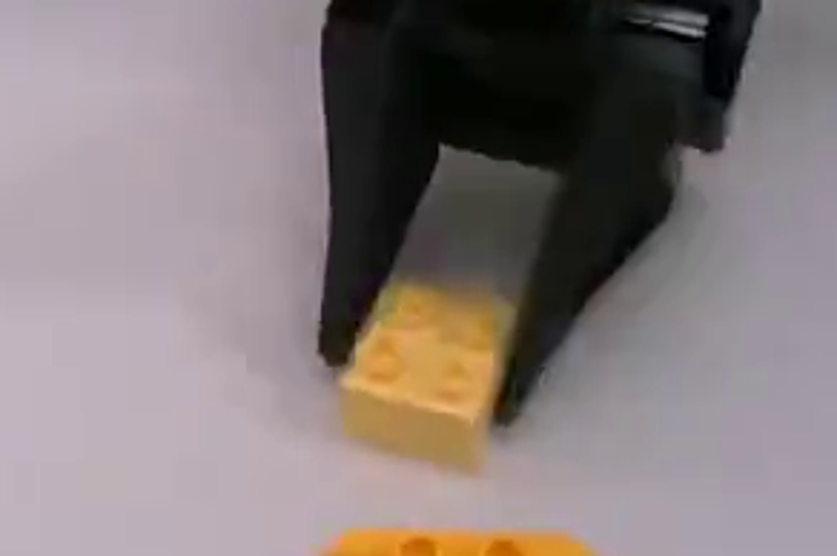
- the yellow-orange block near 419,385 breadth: 3cm
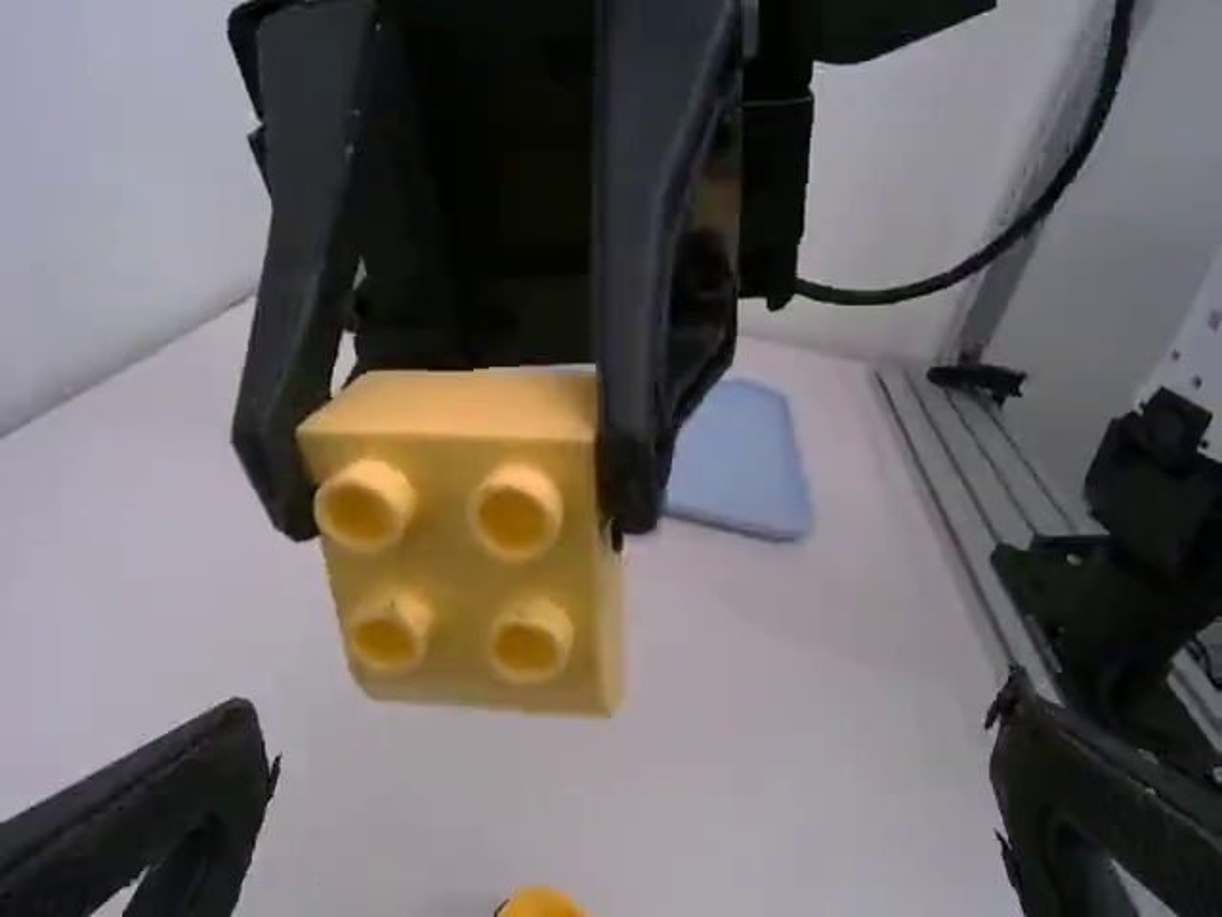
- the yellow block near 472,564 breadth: 3cm
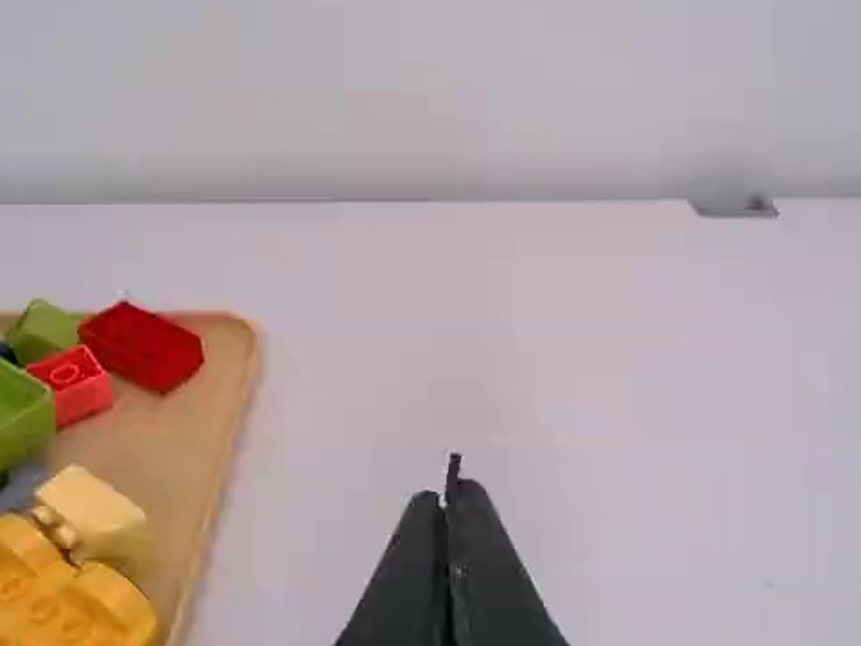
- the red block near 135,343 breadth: 4cm
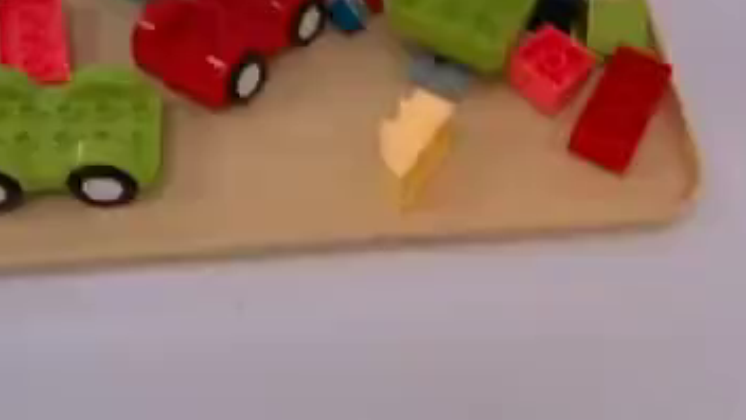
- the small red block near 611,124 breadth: 3cm
